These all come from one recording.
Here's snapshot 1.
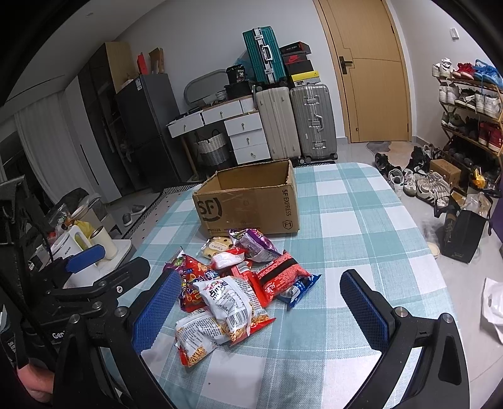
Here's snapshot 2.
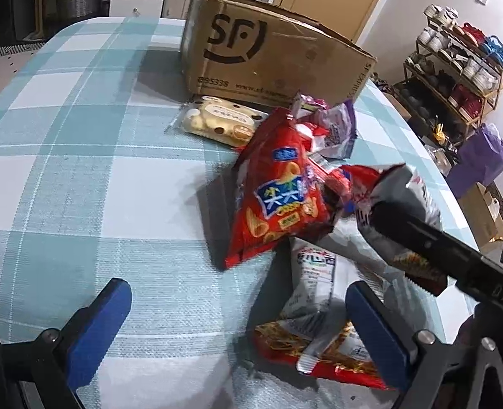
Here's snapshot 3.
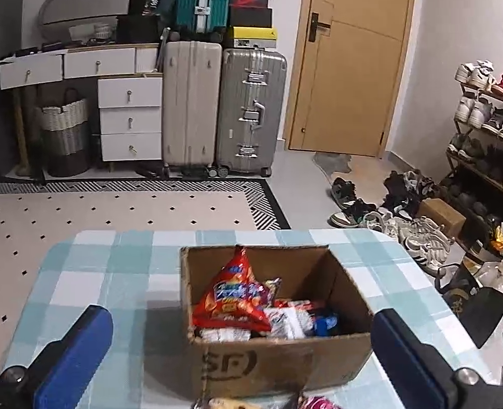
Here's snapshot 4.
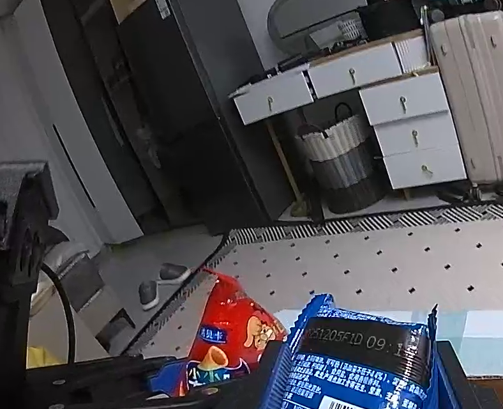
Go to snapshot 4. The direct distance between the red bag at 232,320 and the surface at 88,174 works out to 327cm.
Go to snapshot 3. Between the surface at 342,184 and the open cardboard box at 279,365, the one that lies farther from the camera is the surface at 342,184.
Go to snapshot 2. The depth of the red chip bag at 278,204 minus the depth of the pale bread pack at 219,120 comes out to -7cm.
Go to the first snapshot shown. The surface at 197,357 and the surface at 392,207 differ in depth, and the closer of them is the surface at 197,357.
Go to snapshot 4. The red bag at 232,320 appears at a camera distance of 21cm.
